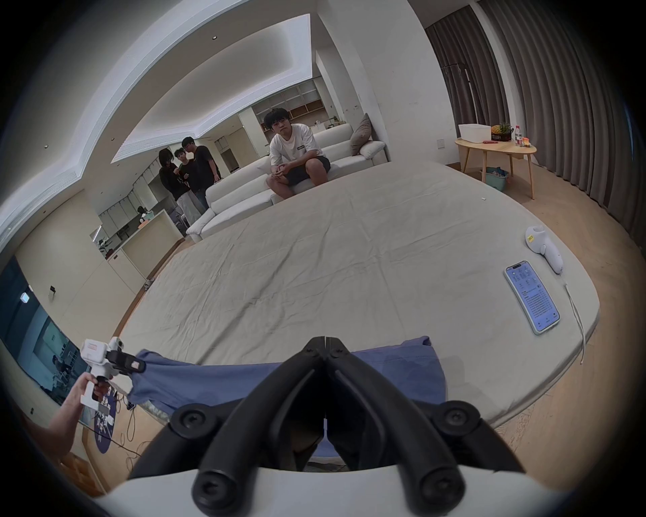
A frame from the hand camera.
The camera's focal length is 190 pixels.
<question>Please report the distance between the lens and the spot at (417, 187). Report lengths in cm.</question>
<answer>62.5 centimetres.</answer>
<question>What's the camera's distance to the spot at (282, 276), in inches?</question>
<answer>20.5 inches.</answer>
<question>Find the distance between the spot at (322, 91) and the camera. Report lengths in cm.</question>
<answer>406.9 centimetres.</answer>
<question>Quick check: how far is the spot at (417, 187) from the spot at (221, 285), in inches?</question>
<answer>31.1 inches.</answer>
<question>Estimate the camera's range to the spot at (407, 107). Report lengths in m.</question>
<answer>1.303 metres.</answer>
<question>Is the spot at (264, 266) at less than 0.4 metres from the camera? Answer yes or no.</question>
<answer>No.</answer>
